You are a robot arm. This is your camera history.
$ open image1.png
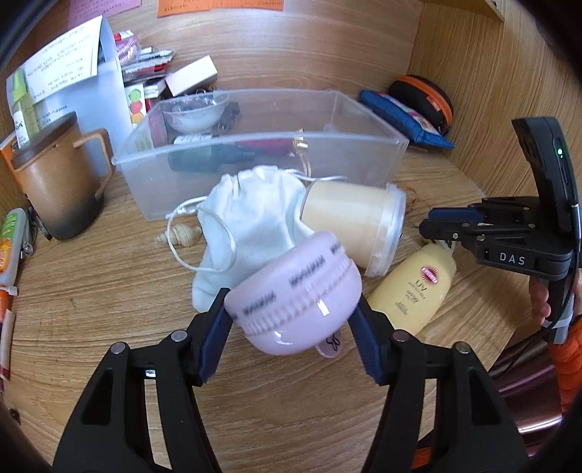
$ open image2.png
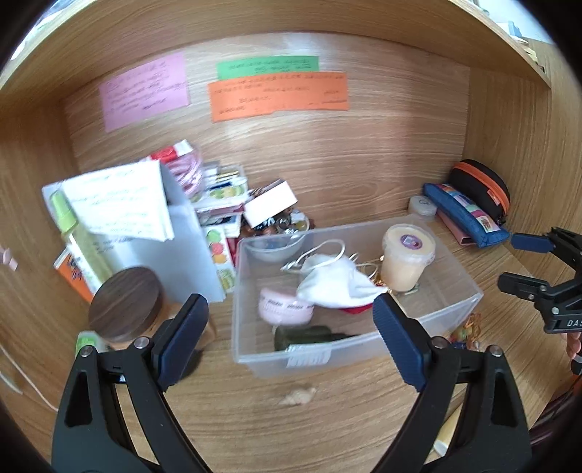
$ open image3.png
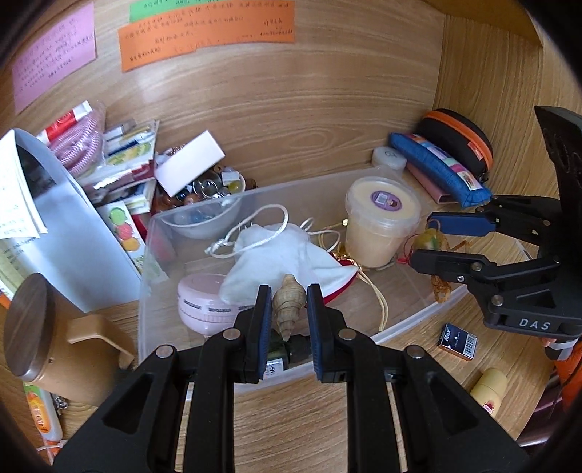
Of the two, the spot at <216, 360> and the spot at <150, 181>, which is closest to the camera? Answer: The spot at <216, 360>.
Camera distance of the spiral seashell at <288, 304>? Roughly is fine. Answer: 114 mm.
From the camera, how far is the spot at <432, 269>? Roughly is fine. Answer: 124 mm.
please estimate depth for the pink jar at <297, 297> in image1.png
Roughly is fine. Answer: 76 mm.
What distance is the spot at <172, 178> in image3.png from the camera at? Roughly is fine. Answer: 196 mm.
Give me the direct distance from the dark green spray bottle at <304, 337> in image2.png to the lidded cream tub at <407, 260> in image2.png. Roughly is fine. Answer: 136 mm.
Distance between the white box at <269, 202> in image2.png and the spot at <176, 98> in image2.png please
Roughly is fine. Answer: 207 mm.
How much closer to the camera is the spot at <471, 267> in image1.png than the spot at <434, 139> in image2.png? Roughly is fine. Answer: 179 mm.
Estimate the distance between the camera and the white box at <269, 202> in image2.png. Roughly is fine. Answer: 297 mm.
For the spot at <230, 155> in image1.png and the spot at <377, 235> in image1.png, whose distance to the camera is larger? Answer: The spot at <230, 155> in image1.png.
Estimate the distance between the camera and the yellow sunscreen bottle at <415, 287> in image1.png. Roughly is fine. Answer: 135 mm.
